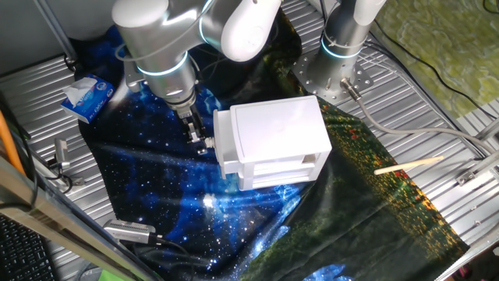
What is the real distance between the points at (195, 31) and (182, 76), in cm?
10.0
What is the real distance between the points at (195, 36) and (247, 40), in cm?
10.3
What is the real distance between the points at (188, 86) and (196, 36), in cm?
11.8
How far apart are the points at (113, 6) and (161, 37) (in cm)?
8.8
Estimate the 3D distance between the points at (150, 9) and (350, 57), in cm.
69.4
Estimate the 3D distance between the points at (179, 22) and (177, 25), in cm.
0.7
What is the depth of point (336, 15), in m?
0.987
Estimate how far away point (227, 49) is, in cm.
59.3
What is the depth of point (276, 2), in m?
0.590
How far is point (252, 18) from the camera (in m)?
0.573
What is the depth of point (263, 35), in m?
0.611
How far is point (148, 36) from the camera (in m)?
0.592
